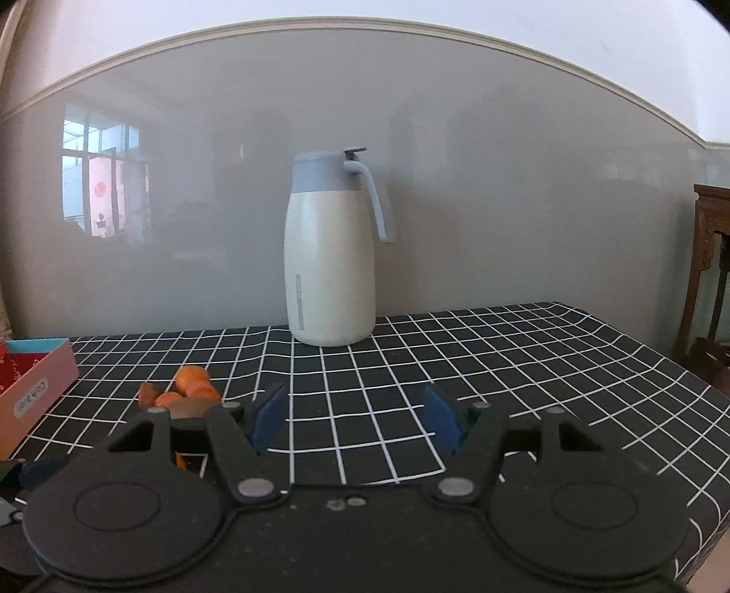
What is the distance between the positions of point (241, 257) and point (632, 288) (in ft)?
2.954

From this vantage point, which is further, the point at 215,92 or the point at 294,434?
the point at 215,92

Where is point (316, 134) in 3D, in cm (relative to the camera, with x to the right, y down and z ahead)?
(-6.6, -27.9, 48.8)

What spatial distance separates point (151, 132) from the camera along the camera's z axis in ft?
1.445

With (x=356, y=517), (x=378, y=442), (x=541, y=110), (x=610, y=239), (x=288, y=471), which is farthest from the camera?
(x=610, y=239)

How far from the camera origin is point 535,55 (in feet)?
1.570

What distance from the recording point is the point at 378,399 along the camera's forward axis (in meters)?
0.335

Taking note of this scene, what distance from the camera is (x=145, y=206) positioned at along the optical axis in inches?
18.65

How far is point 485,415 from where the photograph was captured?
0.086m

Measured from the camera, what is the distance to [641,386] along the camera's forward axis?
0.961 feet

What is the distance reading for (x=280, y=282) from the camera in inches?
21.28

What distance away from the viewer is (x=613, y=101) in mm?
522

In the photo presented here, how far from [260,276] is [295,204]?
157mm

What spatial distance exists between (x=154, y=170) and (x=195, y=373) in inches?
14.68

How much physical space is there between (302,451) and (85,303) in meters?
0.546

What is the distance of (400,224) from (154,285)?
0.432 m

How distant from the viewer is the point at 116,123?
42.1 cm

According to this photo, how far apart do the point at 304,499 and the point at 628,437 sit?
0.322 m

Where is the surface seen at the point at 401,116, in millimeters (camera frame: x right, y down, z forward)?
(72, -323, 496)

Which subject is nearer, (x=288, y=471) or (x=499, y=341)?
(x=288, y=471)

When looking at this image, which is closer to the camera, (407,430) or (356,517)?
(356,517)

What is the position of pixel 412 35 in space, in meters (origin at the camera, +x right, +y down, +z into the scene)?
(0.097, -0.489, 0.453)

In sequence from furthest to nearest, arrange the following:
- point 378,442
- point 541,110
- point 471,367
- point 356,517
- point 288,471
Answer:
point 541,110 > point 471,367 > point 378,442 > point 288,471 > point 356,517
